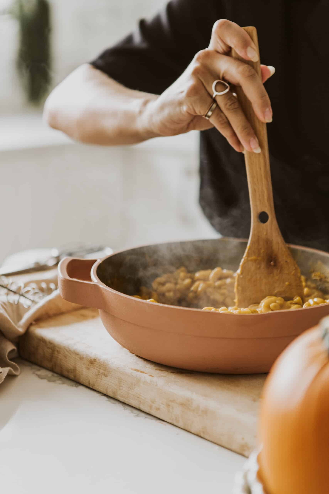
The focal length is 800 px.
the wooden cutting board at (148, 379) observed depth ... 780 mm
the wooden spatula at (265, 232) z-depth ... 890 mm
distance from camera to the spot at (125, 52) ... 1167 mm
